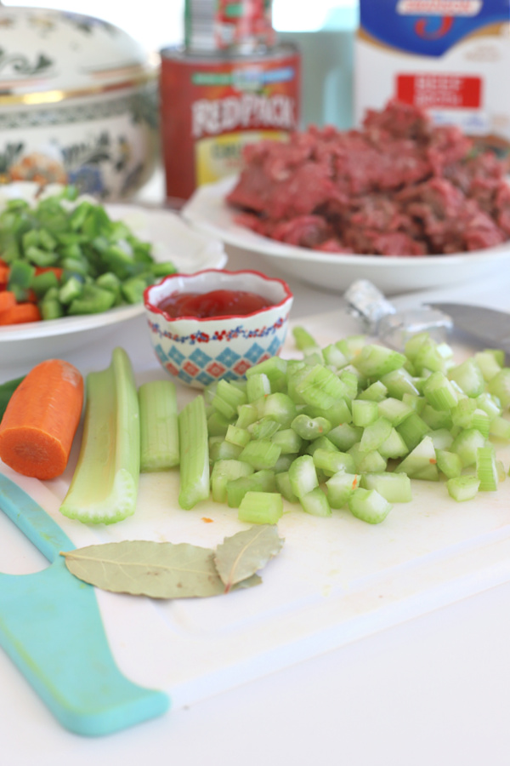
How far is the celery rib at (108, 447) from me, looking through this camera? 0.569 m
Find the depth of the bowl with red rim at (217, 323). 0.611 m
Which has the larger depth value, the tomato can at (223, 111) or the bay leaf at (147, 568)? the tomato can
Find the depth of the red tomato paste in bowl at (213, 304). 0.636 m
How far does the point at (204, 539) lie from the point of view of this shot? 0.524 m
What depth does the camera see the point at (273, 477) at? 0.552 m
